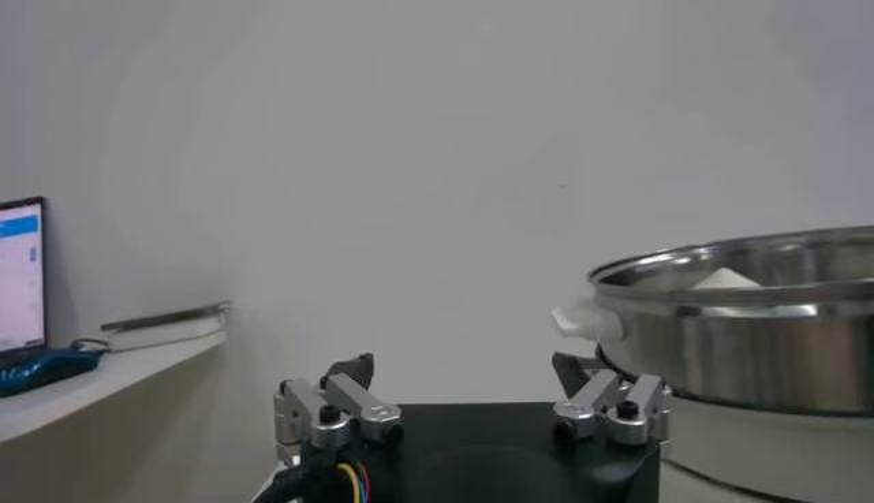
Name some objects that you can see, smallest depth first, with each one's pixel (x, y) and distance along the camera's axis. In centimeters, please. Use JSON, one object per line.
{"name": "stainless steel pot", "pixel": [802, 341], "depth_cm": 24.0}
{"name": "white object", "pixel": [826, 459], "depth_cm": 24.7}
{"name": "white object", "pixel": [585, 319], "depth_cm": 34.8}
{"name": "white object", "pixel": [29, 412], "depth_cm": 35.8}
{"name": "white object", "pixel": [724, 278], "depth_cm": 40.5}
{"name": "blue computer mouse", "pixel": [47, 366], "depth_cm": 45.0}
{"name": "grey flat device", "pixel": [156, 320], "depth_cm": 58.9}
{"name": "white object", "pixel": [129, 339], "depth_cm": 59.2}
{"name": "laptop", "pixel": [23, 327], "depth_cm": 62.4}

